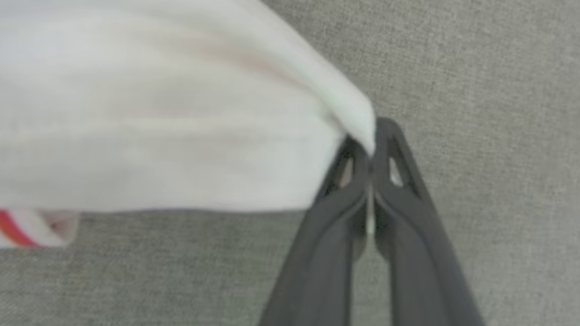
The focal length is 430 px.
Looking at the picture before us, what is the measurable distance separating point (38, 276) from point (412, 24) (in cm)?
14.2

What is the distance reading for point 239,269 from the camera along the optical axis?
5.72 inches

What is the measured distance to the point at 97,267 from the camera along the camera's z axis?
0.134 m

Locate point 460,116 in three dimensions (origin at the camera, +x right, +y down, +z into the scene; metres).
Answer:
(0.068, -0.019, 0.165)

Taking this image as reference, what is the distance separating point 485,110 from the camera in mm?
168

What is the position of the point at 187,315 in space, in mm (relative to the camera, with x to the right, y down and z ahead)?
(-30, 46, 144)

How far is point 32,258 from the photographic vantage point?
0.129 meters

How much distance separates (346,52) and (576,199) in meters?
0.135

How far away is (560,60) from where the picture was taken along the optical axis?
17.6cm

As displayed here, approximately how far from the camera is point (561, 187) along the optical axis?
184 mm

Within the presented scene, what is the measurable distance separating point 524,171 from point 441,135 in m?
0.047

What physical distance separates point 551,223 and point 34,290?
19.4cm

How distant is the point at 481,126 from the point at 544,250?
0.068m

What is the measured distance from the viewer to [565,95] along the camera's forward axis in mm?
179

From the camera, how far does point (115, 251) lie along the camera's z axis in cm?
13.4

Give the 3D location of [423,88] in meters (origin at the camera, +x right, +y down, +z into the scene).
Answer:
(0.051, -0.029, 0.158)

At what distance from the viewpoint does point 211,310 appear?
145 mm

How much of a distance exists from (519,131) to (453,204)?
46mm
